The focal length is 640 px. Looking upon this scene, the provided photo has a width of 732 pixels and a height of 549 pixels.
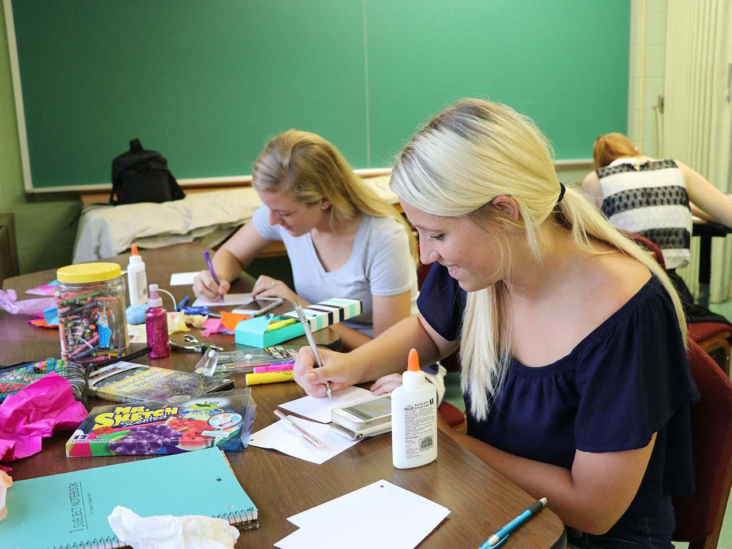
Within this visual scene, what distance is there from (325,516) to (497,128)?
62 cm

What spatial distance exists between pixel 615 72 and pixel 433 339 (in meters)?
4.41

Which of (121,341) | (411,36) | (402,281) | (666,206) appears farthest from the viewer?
(411,36)

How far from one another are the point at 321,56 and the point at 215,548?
400 cm

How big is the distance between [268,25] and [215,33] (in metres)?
0.34

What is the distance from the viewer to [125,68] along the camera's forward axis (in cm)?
388

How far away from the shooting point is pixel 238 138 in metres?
4.19

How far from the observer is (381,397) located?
113cm

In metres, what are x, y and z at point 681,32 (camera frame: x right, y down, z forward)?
(2.25, -1.72, 4.50)

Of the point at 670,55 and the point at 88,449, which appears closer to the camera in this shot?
the point at 88,449

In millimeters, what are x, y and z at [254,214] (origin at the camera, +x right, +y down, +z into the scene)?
(-412, -221, 2375)

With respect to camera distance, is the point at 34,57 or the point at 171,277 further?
the point at 34,57

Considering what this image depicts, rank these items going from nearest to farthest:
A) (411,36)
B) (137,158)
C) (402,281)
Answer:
(402,281) → (137,158) → (411,36)

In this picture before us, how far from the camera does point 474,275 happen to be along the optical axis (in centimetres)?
106

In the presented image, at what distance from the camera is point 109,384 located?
1.24 m

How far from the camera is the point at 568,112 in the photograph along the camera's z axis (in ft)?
16.4

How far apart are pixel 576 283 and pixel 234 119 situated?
3481 mm

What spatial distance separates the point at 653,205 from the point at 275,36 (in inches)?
102

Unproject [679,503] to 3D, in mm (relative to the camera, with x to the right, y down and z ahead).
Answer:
(555, 405, 1121)

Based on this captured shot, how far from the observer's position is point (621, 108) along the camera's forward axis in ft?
16.8

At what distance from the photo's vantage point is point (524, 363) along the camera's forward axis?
114 centimetres

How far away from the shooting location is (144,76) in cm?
393

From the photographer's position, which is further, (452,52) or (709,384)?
(452,52)
